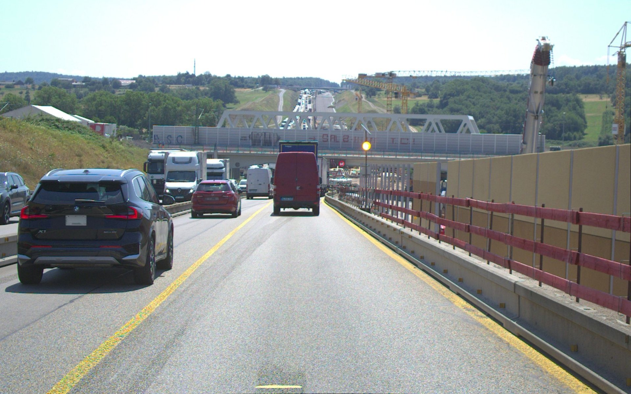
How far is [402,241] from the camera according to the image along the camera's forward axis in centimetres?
2491

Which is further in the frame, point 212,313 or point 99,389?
point 212,313

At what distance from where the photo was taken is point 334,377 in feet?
28.3

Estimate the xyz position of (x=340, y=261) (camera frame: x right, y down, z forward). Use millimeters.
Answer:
(494, 1262, 20766)

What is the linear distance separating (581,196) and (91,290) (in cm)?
2274

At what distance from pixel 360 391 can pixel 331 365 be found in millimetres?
1185

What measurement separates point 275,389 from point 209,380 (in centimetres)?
55

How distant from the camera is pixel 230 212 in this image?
4339cm

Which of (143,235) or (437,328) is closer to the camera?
(437,328)

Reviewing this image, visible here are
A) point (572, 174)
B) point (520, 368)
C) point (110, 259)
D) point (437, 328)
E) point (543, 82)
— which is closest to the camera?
point (520, 368)

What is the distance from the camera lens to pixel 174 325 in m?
11.5

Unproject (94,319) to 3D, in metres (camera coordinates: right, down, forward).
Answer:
(-2.32, 1.33, 11.92)

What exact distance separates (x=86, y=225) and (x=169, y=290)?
1489mm

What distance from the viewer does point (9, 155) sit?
73953 mm

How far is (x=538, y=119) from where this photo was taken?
225ft

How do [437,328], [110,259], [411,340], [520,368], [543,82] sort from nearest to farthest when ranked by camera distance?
[520,368] < [411,340] < [437,328] < [110,259] < [543,82]

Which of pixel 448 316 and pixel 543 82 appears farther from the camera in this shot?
pixel 543 82

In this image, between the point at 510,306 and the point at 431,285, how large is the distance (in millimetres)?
4614

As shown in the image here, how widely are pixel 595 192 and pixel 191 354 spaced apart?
25122 mm

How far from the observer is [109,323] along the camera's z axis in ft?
38.3

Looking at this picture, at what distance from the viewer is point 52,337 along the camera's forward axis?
34.7 ft

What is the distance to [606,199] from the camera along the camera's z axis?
31.7 metres

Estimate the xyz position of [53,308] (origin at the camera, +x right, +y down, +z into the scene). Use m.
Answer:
(-2.99, 1.32, 12.97)
